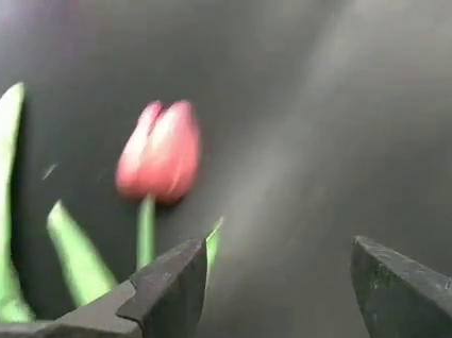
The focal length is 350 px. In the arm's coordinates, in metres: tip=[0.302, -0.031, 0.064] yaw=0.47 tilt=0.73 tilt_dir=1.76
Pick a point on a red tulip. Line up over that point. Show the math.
Red tulip: pixel (157, 165)
Where the gripper would land: (235, 279)
Gap right in the image ≈ -0.043 m
Gap up in the image ≈ 0.045 m
Image right, in the arm's axes = (cos(yaw), sin(yaw)) = (cos(0.47), sin(0.47)) = (0.892, 0.453)
Image up, in the arm's axes = (-sin(yaw), cos(yaw)) = (-0.453, 0.892)
Move = gap right × image right + gap up × image up = -0.043 × (0.892, 0.453) + 0.045 × (-0.453, 0.892) = (-0.059, 0.021) m
Goal = tip + move = (0.302, -0.031) + (-0.059, 0.021) = (0.243, -0.010) m
Length of the move = √((-0.059)² + 0.021²) = 0.063 m
Lined up already (within 0.02 m)? 0.063 ≥ 0.02, so no
